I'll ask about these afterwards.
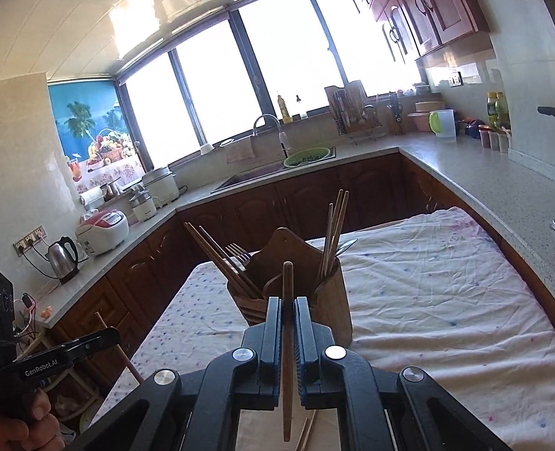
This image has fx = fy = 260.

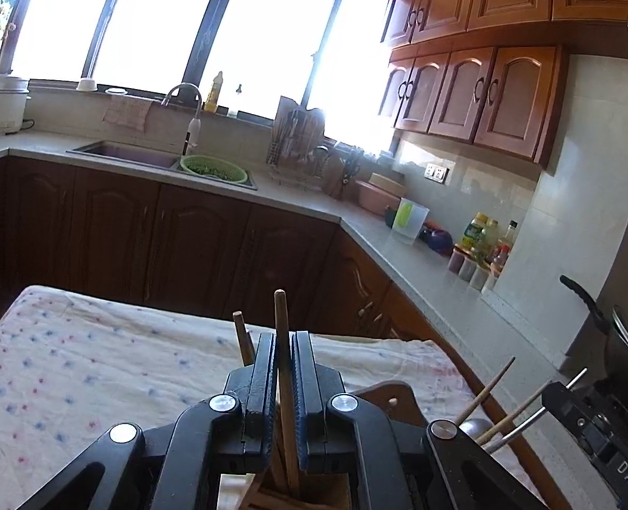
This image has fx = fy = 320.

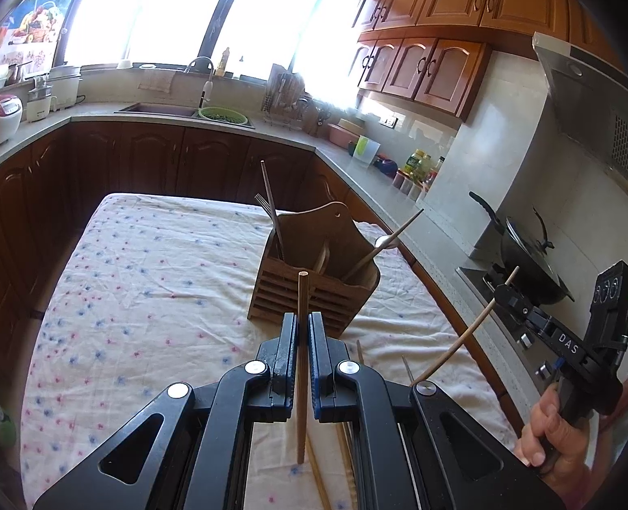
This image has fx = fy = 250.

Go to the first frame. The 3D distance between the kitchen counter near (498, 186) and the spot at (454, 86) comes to 1.16 m.
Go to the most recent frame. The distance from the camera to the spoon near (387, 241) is 0.32 m.
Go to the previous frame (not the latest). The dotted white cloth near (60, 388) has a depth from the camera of 0.25 m.
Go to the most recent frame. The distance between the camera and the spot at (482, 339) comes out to 0.45 m.
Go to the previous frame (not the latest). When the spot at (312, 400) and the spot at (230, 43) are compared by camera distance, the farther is the spot at (230, 43).
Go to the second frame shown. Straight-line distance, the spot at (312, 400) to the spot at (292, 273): 1.25 m.
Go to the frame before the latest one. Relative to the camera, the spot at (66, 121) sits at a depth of 1.23 m.
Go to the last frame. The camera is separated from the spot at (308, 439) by 0.23 m.
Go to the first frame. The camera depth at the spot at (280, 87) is 1.81 m.
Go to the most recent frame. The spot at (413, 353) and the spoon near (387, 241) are 0.23 m apart.
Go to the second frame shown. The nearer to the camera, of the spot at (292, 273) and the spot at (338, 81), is the spot at (292, 273).
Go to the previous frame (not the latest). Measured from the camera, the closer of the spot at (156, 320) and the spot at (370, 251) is the spot at (156, 320).
